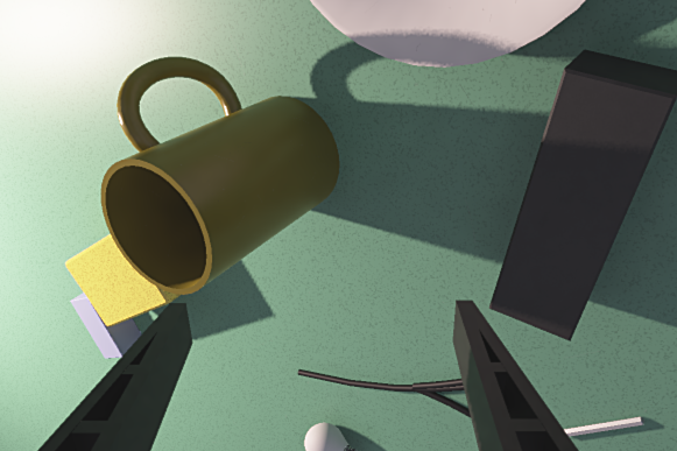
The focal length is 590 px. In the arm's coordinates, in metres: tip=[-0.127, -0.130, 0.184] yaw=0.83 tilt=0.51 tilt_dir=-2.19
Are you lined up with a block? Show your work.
Block: pixel (582, 187)
Where the gripper would land: (507, 137)
Error right in the picture ~ 0.041 m
Error up in the picture ~ -0.002 m
Picture right, in the arm's axes = (cos(yaw), sin(yaw)) = (cos(0.83), sin(0.83)) = (0.675, 0.738)
Picture up, in the arm's axes = (-sin(yaw), cos(yaw)) = (-0.738, 0.675)
Move = error right * picture right + error up * picture up = 0.041 * (0.675, 0.738) + (-0.002) * (-0.738, 0.675) = (0.029, 0.029) m
Target = tip + move = (-0.127, -0.130) + (0.029, 0.029) = (-0.098, -0.101) m
Length of the move = sqrt(0.029**2 + 0.029**2) = 0.041 m
Lined up (within 0.02 m)? 0.041 >= 0.02, so no
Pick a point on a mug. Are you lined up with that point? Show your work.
Mug: pixel (217, 175)
Where the gripper would land: (507, 137)
Error right in the picture ~ -0.102 m
Error up in the picture ~ -0.004 m
Picture right, in the arm's axes = (cos(yaw), sin(yaw)) = (cos(0.83), sin(0.83)) = (0.675, 0.738)
Picture up, in the arm's axes = (-sin(yaw), cos(yaw)) = (-0.738, 0.675)
Move = error right * picture right + error up * picture up = -0.102 * (0.675, 0.738) + (-0.004) * (-0.738, 0.675) = (-0.066, -0.078) m
Target = tip + move = (-0.127, -0.130) + (-0.066, -0.078) = (-0.193, -0.208) m
Length of the move = sqrt((-0.066)**2 + (-0.078)**2) = 0.102 m
Lined up (within 0.02 m)? 0.102 >= 0.02, so no
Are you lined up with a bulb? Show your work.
Bulb: pixel (331, 446)
Where the gripper would land: (507, 137)
Error right in the picture ~ -0.094 m
Error up in the picture ~ -0.236 m
Picture right, in the arm's axes = (cos(yaw), sin(yaw)) = (cos(0.83), sin(0.83)) = (0.675, 0.738)
Picture up, in the arm's axes = (-sin(yaw), cos(yaw)) = (-0.738, 0.675)
Move = error right * picture right + error up * picture up = -0.094 * (0.675, 0.738) + (-0.236) * (-0.738, 0.675) = (0.111, -0.229) m
Target = tip + move = (-0.127, -0.130) + (0.111, -0.229) = (-0.016, -0.359) m
Length of the move = sqrt(0.111**2 + (-0.229)**2) = 0.254 m
Lined up (within 0.02 m)? 0.254 >= 0.02, so no
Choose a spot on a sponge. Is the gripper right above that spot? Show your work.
Sponge: pixel (114, 283)
Where the gripper would land: (507, 137)
Error right in the picture ~ -0.268 m
Error up in the picture ~ -0.140 m
Picture right, in the arm's axes = (cos(yaw), sin(yaw)) = (cos(0.83), sin(0.83)) = (0.675, 0.738)
Picture up, in the arm's axes = (-sin(yaw), cos(yaw)) = (-0.738, 0.675)
Move = error right * picture right + error up * picture up = -0.268 * (0.675, 0.738) + (-0.140) * (-0.738, 0.675) = (-0.078, -0.292) m
Target = tip + move = (-0.127, -0.130) + (-0.078, -0.292) = (-0.205, -0.422) m
Length of the move = sqrt((-0.078)**2 + (-0.292)**2) = 0.302 m
Lined up (within 0.02 m)? 0.302 >= 0.02, so no
